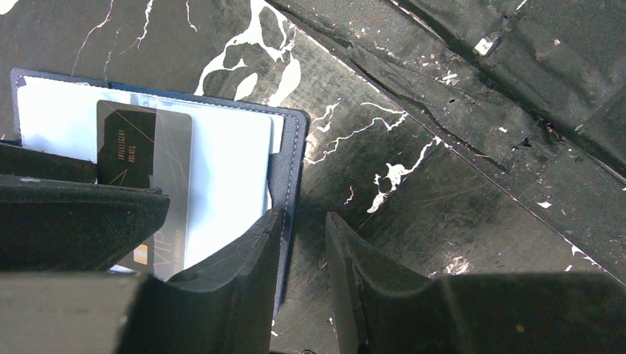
Input: Pixel (454,154) is how far from the camera? Reply in plain English.
Output: Pixel (454,154) sits about 13.5 cm away.
Input: Which is closest to the camera between pixel (188,329) and pixel (317,334)? Reply in plain English.
Output: It looks like pixel (188,329) is nearer.
Input: Guess how far pixel (567,139) is from the lens. Reply in plain English.
Output: Pixel (567,139) sits about 13.7 cm away.
Input: What distance separates pixel (536,304) from the camera? Reply in plain English.
Output: Estimated at 3.1 cm.
Input: What distance separates pixel (97,21) from the camera? Reply in plain English.
Output: 15.6 cm, roughly.
